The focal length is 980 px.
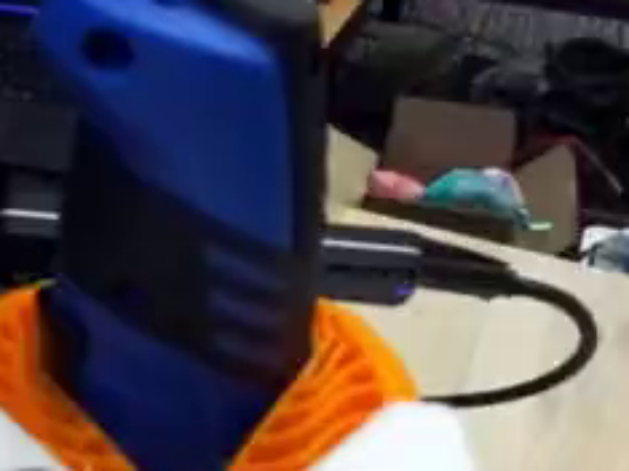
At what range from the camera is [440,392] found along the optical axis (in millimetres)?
704

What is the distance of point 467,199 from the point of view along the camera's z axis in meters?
1.021

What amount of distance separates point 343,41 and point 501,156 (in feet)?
1.684

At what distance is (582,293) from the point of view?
0.843 metres

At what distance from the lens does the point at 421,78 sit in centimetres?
289.1

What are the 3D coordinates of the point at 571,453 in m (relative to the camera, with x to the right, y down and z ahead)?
(0.164, 0.142, 0.673)

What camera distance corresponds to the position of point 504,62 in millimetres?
3023

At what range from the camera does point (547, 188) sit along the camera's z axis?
114.2 centimetres

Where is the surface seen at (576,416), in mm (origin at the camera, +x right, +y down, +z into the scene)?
(176, 123, 707)

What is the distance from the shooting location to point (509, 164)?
1.242 m

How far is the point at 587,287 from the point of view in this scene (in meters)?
0.848

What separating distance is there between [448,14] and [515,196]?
9.693ft

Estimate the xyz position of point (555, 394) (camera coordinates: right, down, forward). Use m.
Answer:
(0.165, 0.112, 0.723)

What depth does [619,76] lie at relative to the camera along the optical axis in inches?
111.39
